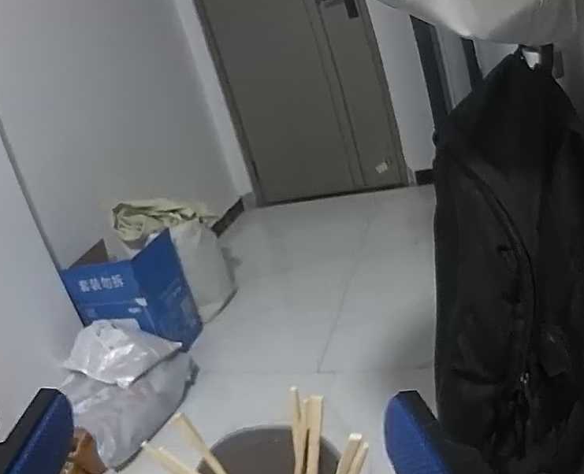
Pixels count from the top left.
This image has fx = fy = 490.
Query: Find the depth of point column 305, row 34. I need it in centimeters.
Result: 228.2 centimeters
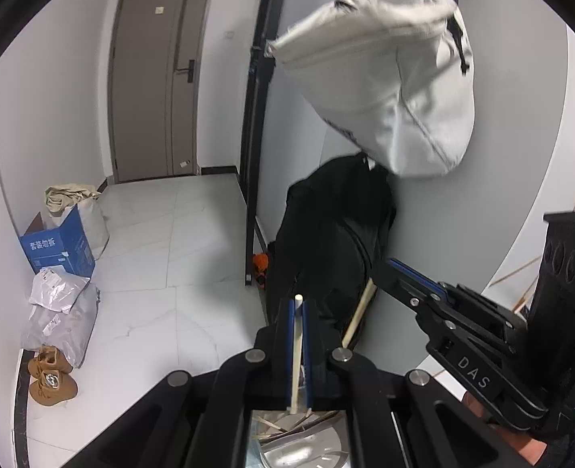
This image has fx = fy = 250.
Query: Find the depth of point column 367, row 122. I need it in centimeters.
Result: 21.9 centimeters
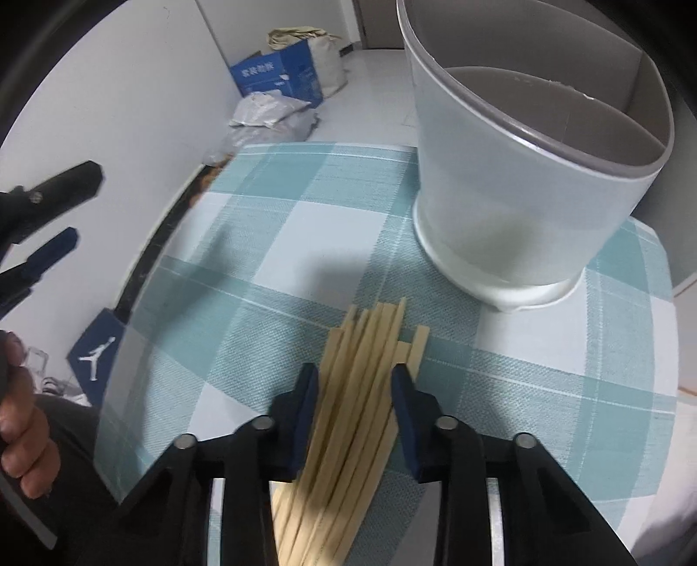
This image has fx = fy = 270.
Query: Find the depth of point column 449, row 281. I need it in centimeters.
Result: 13.4 centimeters
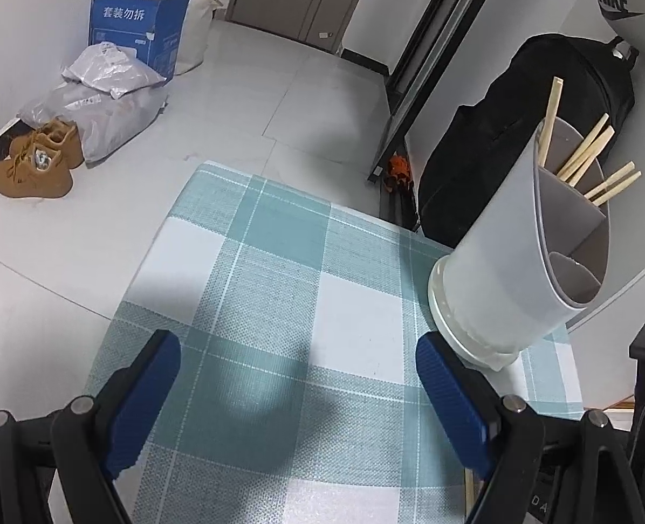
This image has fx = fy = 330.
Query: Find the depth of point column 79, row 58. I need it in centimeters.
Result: 70.1 centimeters
